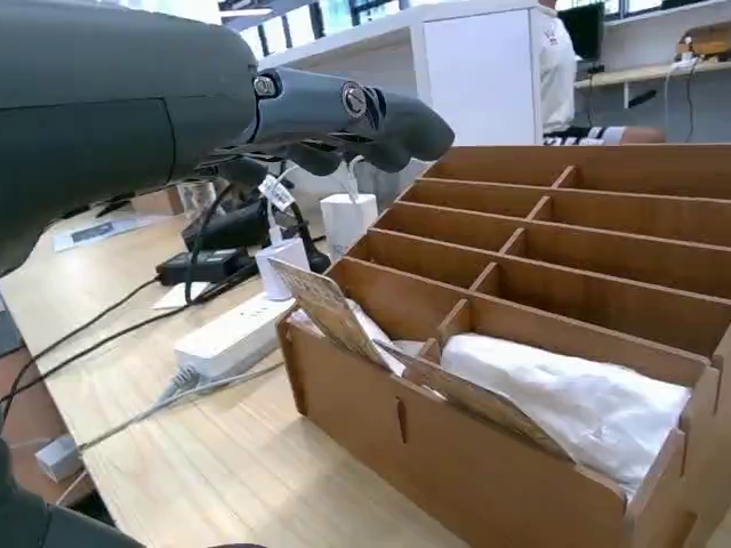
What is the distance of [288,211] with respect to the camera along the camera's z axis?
0.47 meters

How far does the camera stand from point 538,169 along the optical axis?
28.5cm

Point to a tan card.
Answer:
(336, 314)

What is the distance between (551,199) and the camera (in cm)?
26.1

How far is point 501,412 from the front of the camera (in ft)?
0.55

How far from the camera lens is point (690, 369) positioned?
16.6cm

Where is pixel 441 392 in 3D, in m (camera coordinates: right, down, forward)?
(0.029, 0.047, 0.195)

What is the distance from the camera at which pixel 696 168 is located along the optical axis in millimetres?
231

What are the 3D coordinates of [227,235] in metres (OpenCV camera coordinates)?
(-0.170, -0.047, 0.592)

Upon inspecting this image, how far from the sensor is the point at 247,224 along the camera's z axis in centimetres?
59.0

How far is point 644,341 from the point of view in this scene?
0.18 metres
